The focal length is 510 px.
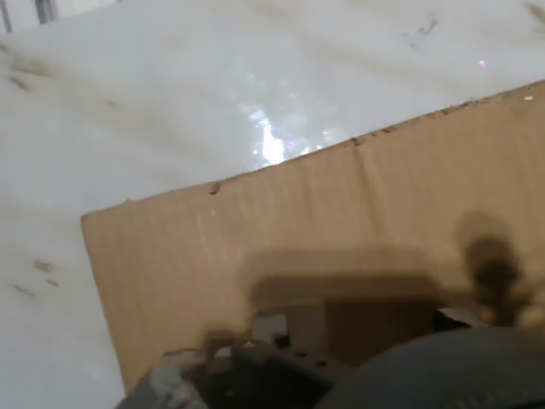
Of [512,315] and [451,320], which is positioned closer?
[451,320]

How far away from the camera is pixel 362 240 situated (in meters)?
0.271

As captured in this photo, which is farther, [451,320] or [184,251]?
[184,251]

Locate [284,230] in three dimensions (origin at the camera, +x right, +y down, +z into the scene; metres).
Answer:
(0.006, 0.013, 0.271)

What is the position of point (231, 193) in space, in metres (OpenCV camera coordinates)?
(-0.022, -0.006, 0.270)

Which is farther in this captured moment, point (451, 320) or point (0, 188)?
point (0, 188)

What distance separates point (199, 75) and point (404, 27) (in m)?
0.114

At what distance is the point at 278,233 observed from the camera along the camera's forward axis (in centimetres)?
27.0

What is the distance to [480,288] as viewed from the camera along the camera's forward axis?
271 millimetres

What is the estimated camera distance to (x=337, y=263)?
271 millimetres

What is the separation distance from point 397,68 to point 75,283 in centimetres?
20.8

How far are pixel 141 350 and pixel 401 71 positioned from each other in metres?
0.202

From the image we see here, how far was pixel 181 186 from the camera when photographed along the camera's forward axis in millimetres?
276

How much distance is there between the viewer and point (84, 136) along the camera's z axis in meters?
0.277

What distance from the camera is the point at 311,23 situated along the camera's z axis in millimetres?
279

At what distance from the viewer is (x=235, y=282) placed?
269mm

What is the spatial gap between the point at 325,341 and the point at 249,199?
3.33 inches

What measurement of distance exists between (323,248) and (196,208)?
7.0cm

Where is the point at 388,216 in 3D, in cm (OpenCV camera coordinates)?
(6.2, 0.6, 27.2)

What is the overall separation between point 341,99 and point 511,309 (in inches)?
5.60

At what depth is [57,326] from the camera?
27.6 cm
